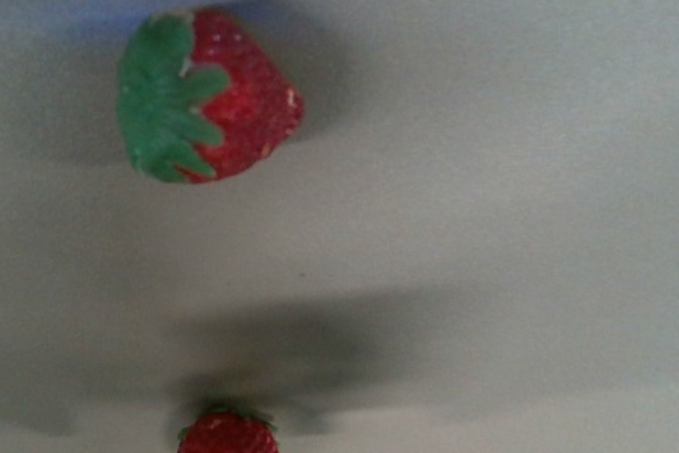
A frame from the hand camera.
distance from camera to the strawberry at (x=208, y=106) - 10.0 centimeters
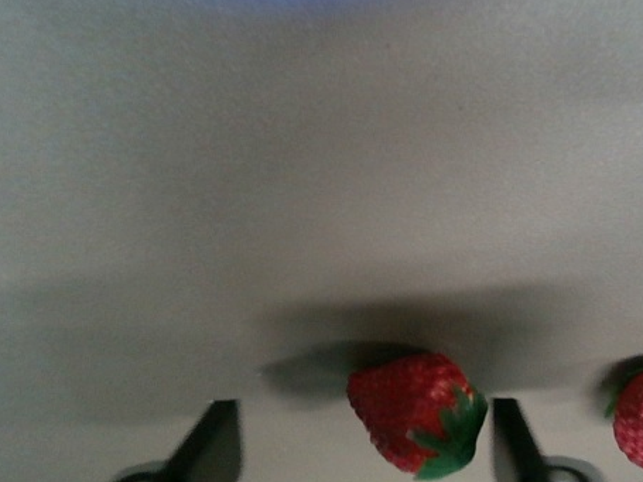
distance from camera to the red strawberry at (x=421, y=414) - 14.0 centimeters
